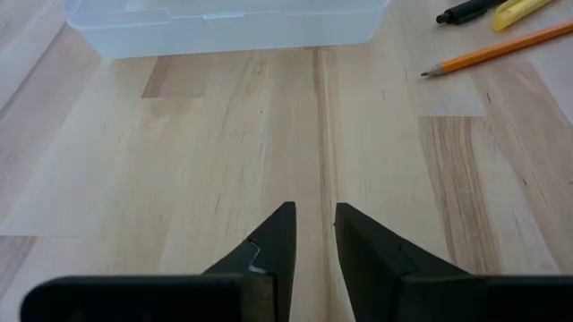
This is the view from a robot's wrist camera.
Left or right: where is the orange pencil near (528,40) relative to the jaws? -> right
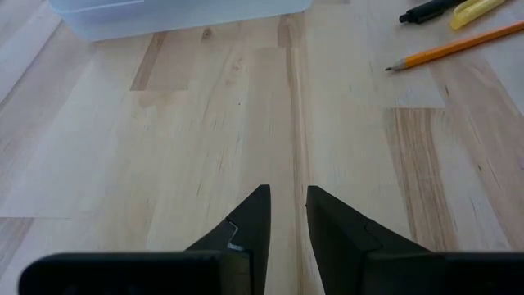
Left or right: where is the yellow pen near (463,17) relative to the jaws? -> right
